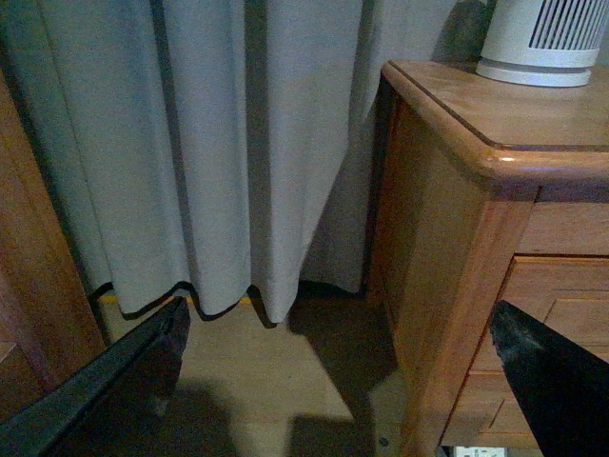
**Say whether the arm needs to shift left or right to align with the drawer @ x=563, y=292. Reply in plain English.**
With the gripper as reference, the drawer @ x=563, y=292 sits to the right.

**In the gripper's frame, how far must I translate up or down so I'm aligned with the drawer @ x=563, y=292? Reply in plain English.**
The up/down offset of the drawer @ x=563, y=292 from the tool axis, in the tool frame, is 14.2 cm down.

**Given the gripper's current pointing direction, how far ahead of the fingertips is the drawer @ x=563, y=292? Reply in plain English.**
Along the gripper's pointing direction, the drawer @ x=563, y=292 lies ahead of the fingertips by 18.5 cm.

